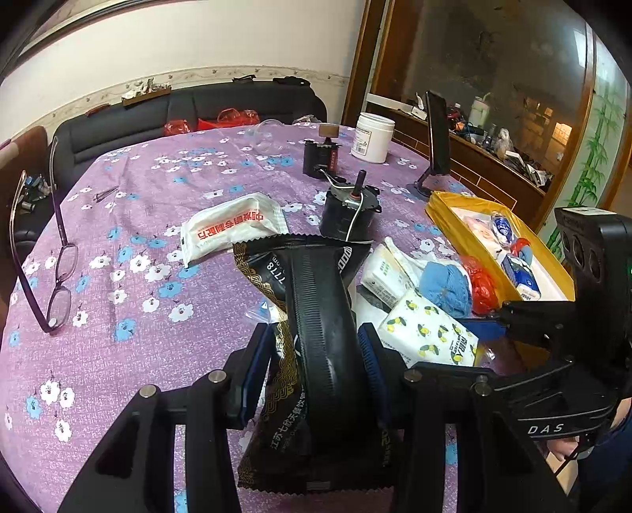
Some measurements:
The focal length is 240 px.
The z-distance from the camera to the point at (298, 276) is 4 inches.
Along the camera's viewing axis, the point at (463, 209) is 15 inches out.
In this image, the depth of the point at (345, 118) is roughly 61 inches.
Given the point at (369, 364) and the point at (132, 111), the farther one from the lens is the point at (132, 111).
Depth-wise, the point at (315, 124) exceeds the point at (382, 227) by 14 inches.
